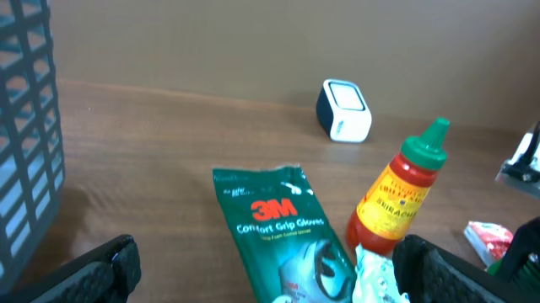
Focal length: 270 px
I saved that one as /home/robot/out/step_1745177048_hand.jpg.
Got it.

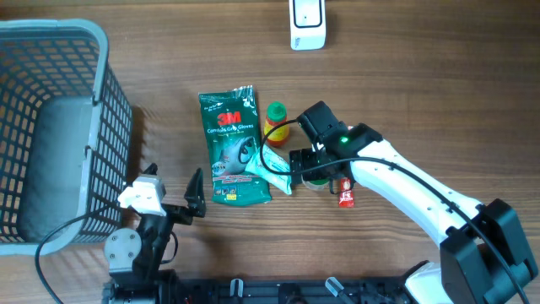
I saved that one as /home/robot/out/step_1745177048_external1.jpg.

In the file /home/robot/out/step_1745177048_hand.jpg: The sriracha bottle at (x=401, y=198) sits 23.3 cm from the gripper's fingertips.
